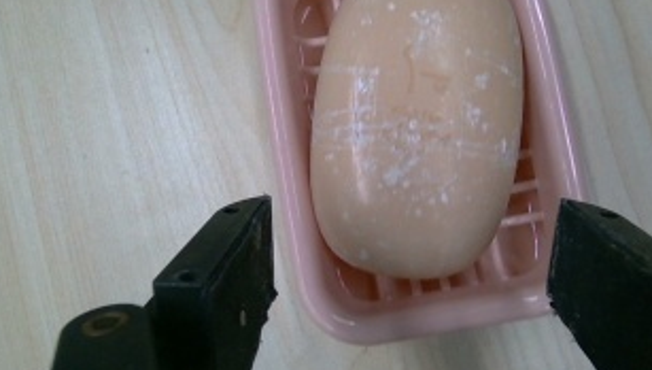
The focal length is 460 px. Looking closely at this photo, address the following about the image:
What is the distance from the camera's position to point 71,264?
0.577 ft

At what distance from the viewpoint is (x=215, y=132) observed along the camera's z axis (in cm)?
17.3

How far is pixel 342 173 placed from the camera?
123 millimetres

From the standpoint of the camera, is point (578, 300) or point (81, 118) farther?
point (81, 118)

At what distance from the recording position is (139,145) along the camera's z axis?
6.97 inches

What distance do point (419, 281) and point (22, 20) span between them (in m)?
0.179

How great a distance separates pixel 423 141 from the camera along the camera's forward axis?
11.8cm

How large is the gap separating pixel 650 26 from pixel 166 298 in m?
0.181

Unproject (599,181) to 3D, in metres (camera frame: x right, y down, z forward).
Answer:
(0.097, -0.001, 0.154)

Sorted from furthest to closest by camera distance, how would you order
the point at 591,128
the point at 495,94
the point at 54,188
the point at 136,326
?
the point at 54,188
the point at 591,128
the point at 495,94
the point at 136,326

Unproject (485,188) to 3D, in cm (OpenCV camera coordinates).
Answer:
(4.2, 0.1, 11.7)

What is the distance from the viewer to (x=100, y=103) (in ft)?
0.593

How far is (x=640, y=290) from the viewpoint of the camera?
0.062 metres

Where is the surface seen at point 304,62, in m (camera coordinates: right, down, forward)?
(-0.006, -0.037, 0.141)

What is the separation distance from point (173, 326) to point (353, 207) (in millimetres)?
66

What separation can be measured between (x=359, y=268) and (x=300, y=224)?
0.021 metres

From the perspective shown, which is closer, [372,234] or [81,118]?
[372,234]

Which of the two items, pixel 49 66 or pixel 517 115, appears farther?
pixel 49 66

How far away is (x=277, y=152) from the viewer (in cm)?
13.6

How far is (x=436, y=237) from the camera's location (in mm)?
118

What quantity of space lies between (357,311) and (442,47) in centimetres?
7.5

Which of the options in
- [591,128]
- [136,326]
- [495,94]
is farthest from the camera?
[591,128]

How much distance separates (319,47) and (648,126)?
0.118 metres
